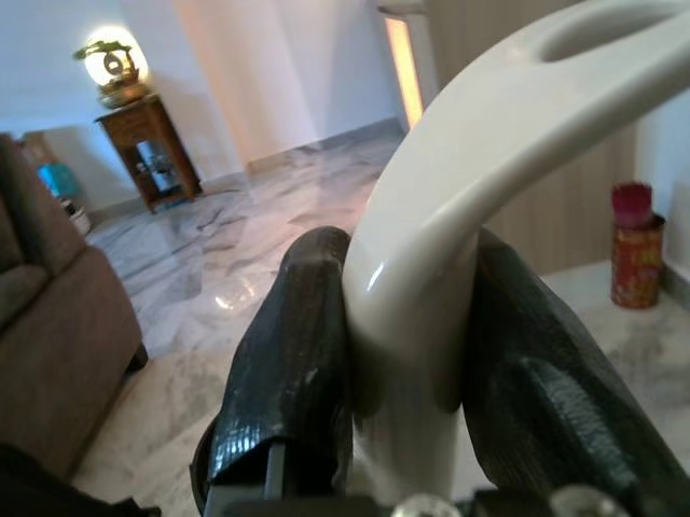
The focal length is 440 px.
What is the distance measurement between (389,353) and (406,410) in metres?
0.01

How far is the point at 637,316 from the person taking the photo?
3.408ft

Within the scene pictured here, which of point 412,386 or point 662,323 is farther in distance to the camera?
point 662,323

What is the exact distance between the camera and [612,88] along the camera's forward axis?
0.08m

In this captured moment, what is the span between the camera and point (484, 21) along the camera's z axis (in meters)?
0.92

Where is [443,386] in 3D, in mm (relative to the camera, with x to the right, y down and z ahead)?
(16, 21, 70)

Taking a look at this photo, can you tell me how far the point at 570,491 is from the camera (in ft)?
0.24

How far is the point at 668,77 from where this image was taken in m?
0.07

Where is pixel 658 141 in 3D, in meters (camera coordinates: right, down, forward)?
(0.694, -0.247, 0.965)

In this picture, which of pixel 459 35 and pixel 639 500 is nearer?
pixel 639 500

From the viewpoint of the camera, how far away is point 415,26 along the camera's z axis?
1.12m

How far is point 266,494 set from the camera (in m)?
0.08

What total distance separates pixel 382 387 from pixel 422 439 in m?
0.01

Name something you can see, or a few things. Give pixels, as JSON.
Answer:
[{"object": "dustpan handle", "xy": [432, 248]}]

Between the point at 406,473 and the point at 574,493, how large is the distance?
2.8 centimetres

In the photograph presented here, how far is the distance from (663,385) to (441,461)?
104.3 centimetres

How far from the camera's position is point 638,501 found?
0.07m

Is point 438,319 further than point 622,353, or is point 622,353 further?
point 622,353
